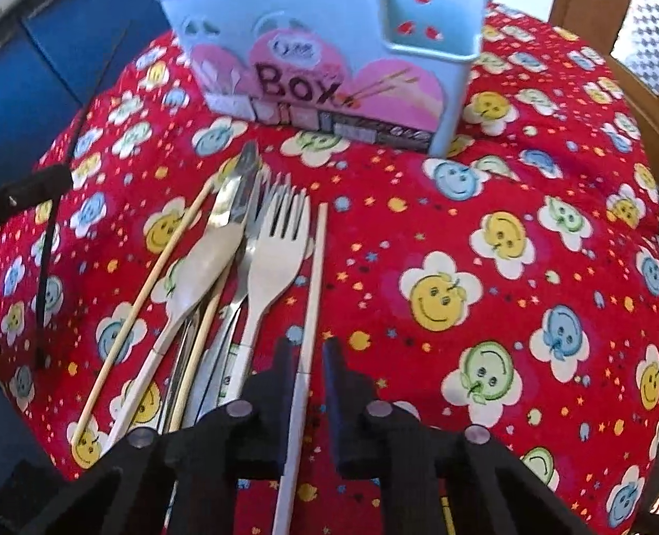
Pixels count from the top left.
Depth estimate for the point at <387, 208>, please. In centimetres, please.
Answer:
16.8 centimetres
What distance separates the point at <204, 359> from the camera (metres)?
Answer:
0.144 metres
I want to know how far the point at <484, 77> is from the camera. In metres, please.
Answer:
0.205 metres
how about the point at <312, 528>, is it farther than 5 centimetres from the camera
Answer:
yes
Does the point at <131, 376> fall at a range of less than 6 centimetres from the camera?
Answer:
no
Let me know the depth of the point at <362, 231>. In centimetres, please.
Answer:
16.5 centimetres
